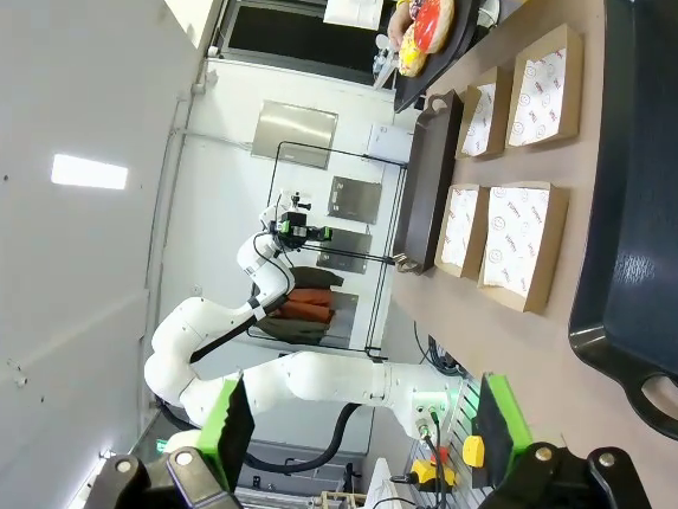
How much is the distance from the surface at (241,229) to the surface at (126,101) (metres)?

~1.846 m

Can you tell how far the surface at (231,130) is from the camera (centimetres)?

~406.5 cm

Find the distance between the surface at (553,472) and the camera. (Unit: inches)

~3.2 in

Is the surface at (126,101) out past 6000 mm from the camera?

no

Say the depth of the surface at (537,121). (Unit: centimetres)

~47.6 cm

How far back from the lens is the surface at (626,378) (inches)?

~10.4 in

